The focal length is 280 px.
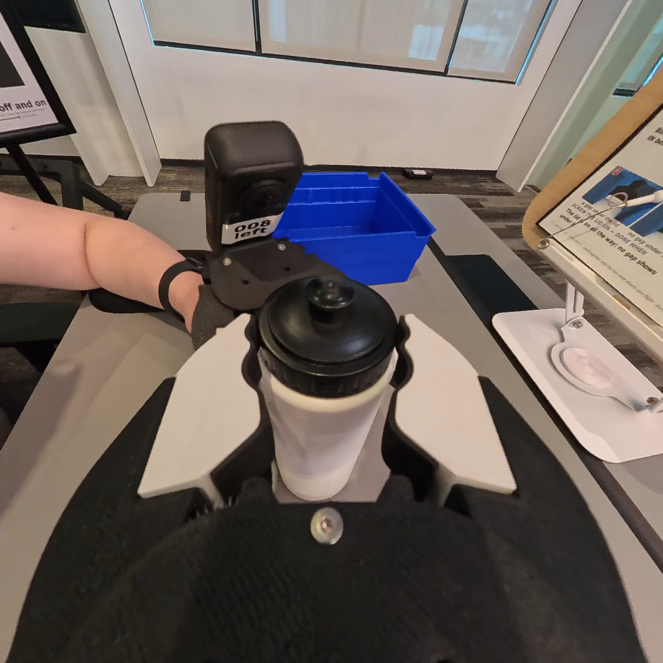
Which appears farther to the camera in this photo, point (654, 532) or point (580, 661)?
point (654, 532)

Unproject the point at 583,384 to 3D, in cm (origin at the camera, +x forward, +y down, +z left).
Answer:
(36.1, 6.9, -32.7)

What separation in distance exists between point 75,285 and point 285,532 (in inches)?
17.97

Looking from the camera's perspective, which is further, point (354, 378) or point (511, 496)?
point (354, 378)

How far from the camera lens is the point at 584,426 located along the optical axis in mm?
327

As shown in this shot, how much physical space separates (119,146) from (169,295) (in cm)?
268.7

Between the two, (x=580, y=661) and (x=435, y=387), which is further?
(x=435, y=387)

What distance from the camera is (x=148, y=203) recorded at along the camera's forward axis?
0.583 metres

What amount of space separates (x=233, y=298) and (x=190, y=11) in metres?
2.841

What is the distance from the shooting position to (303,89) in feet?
7.336

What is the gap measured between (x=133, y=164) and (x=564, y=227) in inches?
113.83

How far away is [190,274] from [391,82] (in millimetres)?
2939

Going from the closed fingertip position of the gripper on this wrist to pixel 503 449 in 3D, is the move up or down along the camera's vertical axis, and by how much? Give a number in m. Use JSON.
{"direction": "down", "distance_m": 0.035}

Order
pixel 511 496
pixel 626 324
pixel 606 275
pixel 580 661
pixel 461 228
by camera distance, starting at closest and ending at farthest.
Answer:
pixel 580 661 → pixel 511 496 → pixel 626 324 → pixel 606 275 → pixel 461 228

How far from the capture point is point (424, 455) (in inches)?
2.61

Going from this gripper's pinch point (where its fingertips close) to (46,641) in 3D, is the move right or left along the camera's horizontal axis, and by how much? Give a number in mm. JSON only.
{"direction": "left", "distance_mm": 40}

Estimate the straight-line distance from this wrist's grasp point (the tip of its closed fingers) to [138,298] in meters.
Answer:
0.313

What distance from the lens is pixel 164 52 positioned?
6.353 ft

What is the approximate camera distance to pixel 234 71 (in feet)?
6.820

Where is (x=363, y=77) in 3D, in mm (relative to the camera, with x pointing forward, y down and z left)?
(2264, -2070, -263)

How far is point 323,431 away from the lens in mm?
137

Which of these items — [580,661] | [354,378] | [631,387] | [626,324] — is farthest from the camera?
[631,387]

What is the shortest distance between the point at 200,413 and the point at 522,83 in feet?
12.301

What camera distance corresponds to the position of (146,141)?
7.020ft

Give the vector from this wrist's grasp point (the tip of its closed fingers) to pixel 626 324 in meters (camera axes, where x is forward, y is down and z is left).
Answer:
(0.103, 0.000, -0.265)

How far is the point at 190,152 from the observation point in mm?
2383

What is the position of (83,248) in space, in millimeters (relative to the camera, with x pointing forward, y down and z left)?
(340, -102, 304)
